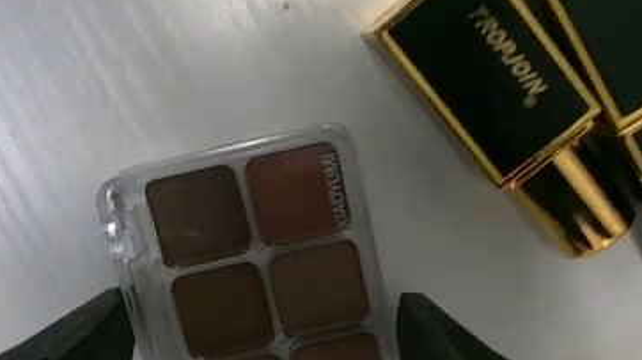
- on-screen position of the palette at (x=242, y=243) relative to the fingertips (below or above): above
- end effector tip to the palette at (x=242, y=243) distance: 17 millimetres
